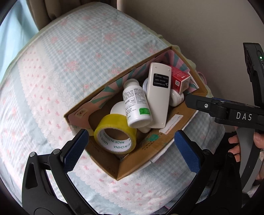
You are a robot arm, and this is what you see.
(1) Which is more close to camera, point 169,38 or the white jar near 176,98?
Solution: The white jar near 176,98 is closer to the camera.
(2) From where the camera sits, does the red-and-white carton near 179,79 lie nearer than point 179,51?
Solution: Yes
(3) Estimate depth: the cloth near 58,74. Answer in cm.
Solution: It's about 26.6 cm away.
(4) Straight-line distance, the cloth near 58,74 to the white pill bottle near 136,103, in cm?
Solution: Somewhere around 28.1 cm.
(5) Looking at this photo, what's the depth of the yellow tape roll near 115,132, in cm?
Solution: The depth is 26.5 cm.
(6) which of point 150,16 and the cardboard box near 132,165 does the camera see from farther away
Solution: Point 150,16, by depth.
